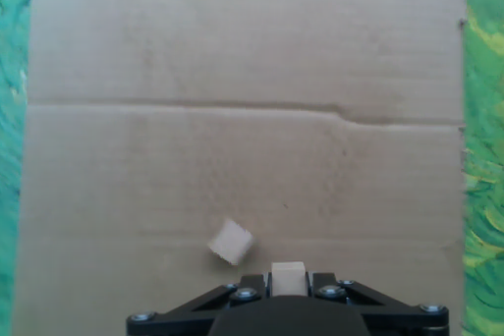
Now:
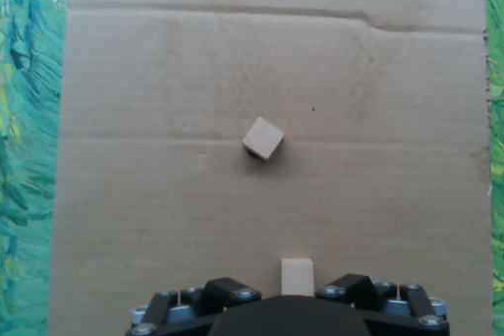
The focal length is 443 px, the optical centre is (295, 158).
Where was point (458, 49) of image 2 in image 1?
[433, 140]
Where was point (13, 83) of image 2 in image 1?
out of view
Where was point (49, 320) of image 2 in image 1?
out of view
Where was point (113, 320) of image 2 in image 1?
out of view
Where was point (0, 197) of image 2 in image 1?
out of view
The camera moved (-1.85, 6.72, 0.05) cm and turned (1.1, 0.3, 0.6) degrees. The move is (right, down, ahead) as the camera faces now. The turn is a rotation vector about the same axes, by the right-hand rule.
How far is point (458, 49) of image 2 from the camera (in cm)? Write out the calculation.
In image 1: (433, 140)
Lens distortion: small
Without the rotation = (433, 140) rotated by (-1.1, -0.3, -0.6) degrees = (430, 147)
Shift in y = 147 − 49 = 98 px
Pixels from centre = 147 − 158 = -11 px
Depth = (focal length × move down − pixels from centre × move ahead) / shift = (443 × 6.72 − (-11) × 0.05) / 98 = (2976.96 − (-0.55)) / 98 = 2977.51 / 98 = 30.4 cm
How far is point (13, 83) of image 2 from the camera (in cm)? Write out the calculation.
In image 1: out of view, so can't triangulate
Depth ≈ 29.3 cm
